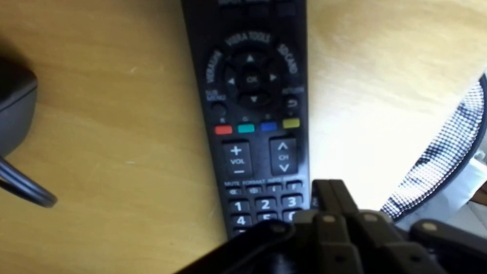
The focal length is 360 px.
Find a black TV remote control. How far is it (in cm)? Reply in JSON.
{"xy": [245, 21], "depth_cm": 14.5}
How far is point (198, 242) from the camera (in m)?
0.236
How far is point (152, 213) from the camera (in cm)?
22.2
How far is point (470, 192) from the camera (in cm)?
79.9
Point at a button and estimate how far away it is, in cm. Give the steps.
Location: (236, 152)
Endpoints: (225, 161), (250, 158)
Span in the image = sqrt((250 - 225)^2 + (161 - 158)^2) = 25 px
Actual span ≈ 1.3 cm
Distance = focal length * actual span / span in the image = 360 * 1.3 / 25 = 18.7 cm
